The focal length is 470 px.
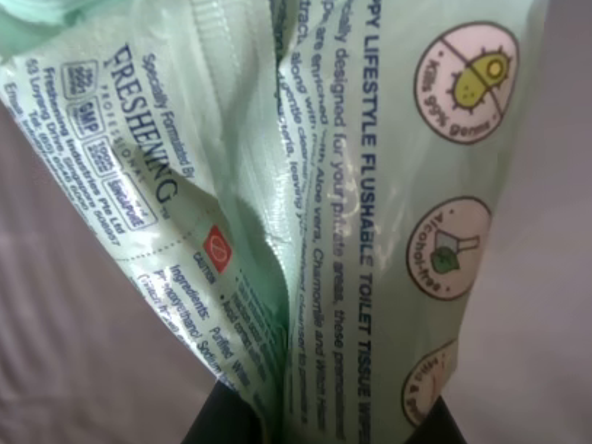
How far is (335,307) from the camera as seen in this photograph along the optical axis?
0.065 m

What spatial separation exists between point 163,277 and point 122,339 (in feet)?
0.399

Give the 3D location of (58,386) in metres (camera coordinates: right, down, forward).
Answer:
(-0.096, 0.066, 0.194)

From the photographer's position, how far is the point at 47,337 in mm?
186

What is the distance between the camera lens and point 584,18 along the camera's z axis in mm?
128

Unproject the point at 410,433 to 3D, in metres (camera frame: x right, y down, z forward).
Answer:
(0.015, 0.027, 0.061)

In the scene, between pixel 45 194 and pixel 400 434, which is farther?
pixel 45 194

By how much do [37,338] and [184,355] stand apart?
0.191ft

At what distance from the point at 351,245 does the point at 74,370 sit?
169mm

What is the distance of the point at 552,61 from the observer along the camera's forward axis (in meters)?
0.133

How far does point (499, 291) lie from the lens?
0.161m

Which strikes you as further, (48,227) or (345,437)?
(48,227)

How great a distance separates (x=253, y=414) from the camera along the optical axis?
0.069 m

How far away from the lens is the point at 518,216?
15.1 cm

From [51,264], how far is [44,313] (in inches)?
0.88

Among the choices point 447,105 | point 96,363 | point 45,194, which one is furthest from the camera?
point 96,363

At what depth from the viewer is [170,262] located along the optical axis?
0.249ft

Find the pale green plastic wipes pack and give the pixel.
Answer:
(326, 171)
